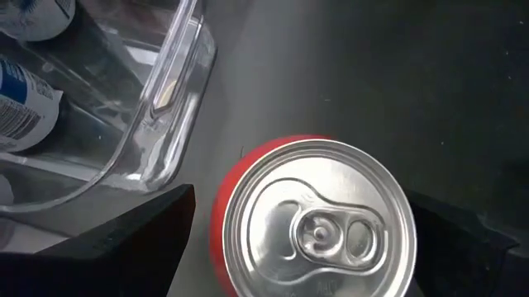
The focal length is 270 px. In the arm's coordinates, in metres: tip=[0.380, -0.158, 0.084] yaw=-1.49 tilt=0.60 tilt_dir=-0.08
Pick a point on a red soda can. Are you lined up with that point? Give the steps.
Red soda can: at (318, 223)
Going straight down, the gripper lands at: (291, 197)
Error right in the picture ≈ 0.001 m
Error up in the picture ≈ -0.009 m
Picture right, in the arm's axes = (cos(yaw), sin(yaw)) = (cos(-1.49), sin(-1.49)) = (0.081, -0.997)
Picture up, in the arm's axes = (-sin(yaw), cos(yaw)) = (0.997, 0.081)
Move = error right * picture right + error up * picture up = 0.001 * (0.081, -0.997) + (-0.009) * (0.997, 0.081) = (-0.009, -0.002) m
Target = tip + move = (0.380, -0.158) + (-0.009, -0.002) = (0.371, -0.160) m
Distance to move = sqrt((-0.009)^2 + (-0.002)^2) = 0.009 m
Lined up (within 0.02 m)? 0.009 < 0.02, so yes
